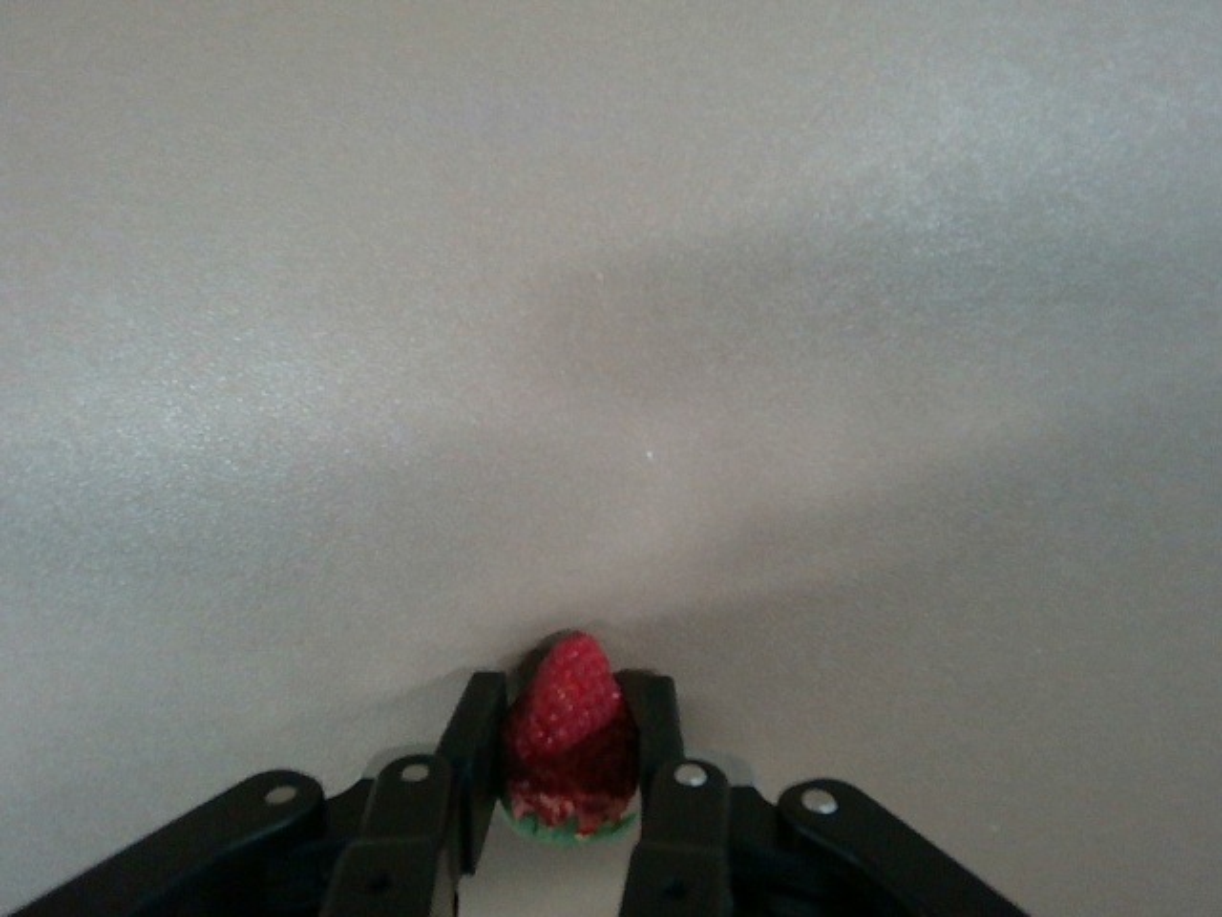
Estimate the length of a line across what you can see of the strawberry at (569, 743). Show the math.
True size ~ 3.7 cm
Edge pixels: (564, 639), (575, 838)
Size in the image = sqrt((575 - 564)**2 + (838 - 639)**2) = 199 px
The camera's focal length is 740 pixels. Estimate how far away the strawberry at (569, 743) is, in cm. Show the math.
Distance from the camera = focal length * true size / size in the image = 740 * 3.7 / 199 = 13.8 cm
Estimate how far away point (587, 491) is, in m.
0.153
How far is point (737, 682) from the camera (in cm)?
15.9
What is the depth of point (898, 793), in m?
0.163
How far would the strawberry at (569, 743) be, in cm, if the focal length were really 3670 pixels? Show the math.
Distance from the camera = focal length * true size / size in the image = 3670 * 3.7 / 199 = 68.2 cm
